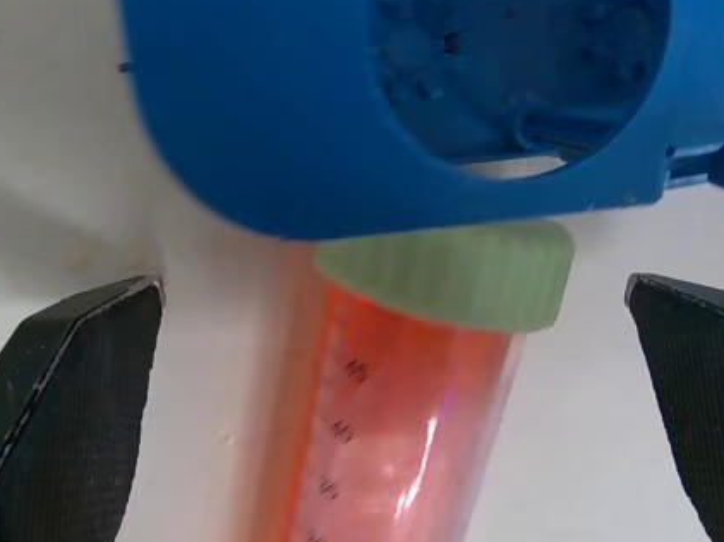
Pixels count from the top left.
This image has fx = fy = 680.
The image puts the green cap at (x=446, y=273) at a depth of 3.7 inches.
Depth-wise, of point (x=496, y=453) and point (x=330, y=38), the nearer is point (x=330, y=38).
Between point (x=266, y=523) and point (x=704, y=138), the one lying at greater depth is point (x=266, y=523).
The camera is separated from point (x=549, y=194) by 3.0 inches.
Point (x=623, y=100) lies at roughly 3.0 inches from the camera.
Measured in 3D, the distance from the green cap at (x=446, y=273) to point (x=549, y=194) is 0.9 inches.
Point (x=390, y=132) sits 2.8 inches from the camera.
